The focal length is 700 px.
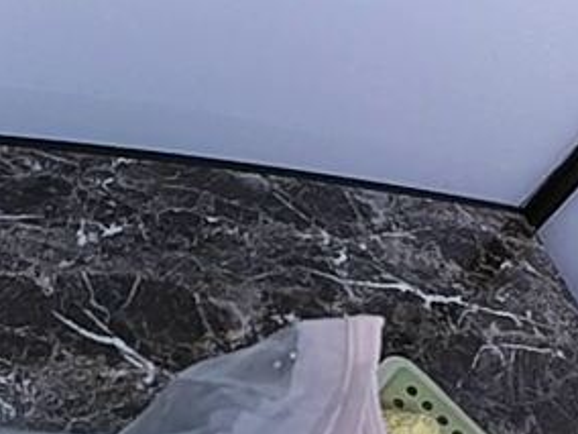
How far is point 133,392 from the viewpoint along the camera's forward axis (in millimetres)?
437

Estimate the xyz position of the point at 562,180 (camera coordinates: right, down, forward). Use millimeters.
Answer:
(378, -56, 917)

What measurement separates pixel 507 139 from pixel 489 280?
0.188 m

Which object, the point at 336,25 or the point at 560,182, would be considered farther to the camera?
the point at 560,182

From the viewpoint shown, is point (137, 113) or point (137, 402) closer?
point (137, 402)

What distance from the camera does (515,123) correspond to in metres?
0.815

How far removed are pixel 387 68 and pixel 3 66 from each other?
36.1 centimetres

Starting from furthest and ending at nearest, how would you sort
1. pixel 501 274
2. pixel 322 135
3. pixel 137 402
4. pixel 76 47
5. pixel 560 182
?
pixel 560 182 → pixel 501 274 → pixel 322 135 → pixel 76 47 → pixel 137 402

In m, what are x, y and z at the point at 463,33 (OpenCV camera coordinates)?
(0.177, -0.186, 0.679)

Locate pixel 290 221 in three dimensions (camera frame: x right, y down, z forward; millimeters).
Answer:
(1, 4, 643)

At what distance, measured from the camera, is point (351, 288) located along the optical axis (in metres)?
0.620

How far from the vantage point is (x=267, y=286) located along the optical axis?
1.860 feet

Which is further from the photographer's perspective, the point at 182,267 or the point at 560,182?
the point at 560,182

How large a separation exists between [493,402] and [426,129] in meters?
0.308

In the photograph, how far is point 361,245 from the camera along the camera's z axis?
67.0 centimetres

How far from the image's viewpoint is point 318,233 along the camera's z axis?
25.59 inches

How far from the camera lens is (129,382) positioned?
1.443 feet

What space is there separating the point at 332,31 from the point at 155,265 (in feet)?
0.882

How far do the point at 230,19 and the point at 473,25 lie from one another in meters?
0.256

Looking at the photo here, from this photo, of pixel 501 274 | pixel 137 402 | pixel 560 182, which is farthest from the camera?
pixel 560 182

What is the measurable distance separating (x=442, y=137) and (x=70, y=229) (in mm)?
450

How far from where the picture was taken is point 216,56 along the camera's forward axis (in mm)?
595

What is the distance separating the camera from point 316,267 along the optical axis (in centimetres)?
61.7
